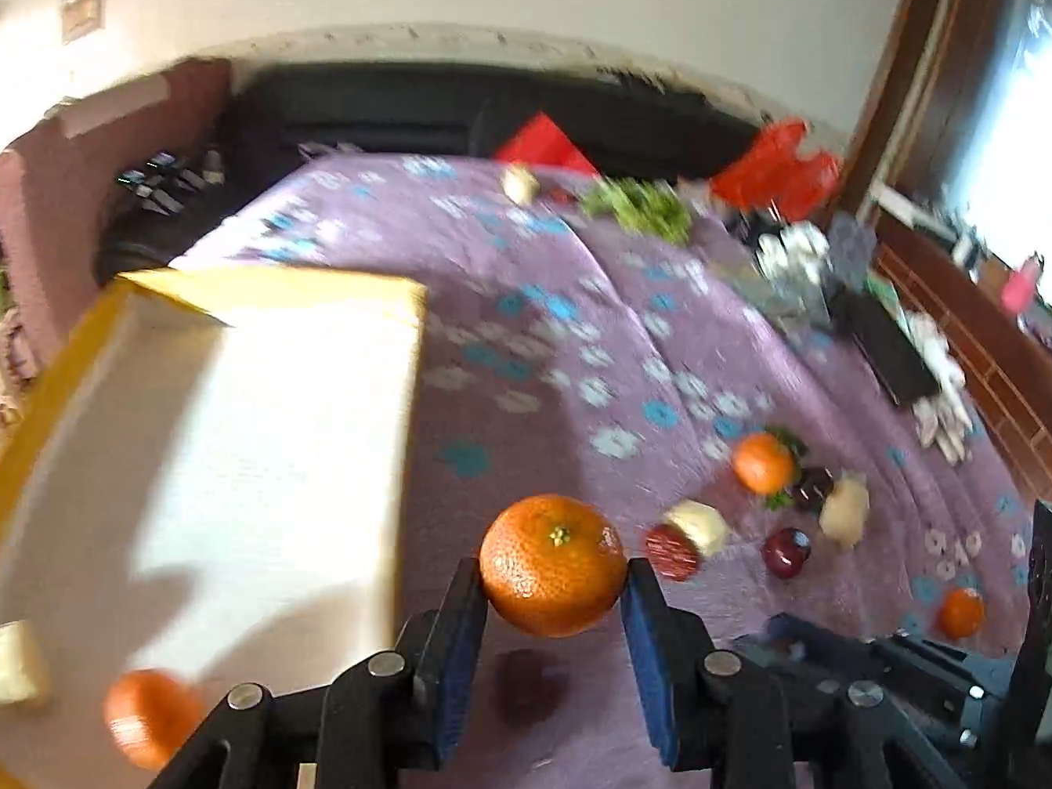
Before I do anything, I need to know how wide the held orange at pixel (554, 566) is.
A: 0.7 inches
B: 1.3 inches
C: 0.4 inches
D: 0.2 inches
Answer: B
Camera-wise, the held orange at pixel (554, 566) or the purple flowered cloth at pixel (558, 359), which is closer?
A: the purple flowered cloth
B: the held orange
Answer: B
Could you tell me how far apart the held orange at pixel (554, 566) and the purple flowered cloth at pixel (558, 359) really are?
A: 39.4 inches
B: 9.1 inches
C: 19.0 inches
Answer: B
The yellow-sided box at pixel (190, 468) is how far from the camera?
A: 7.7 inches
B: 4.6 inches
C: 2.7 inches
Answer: A
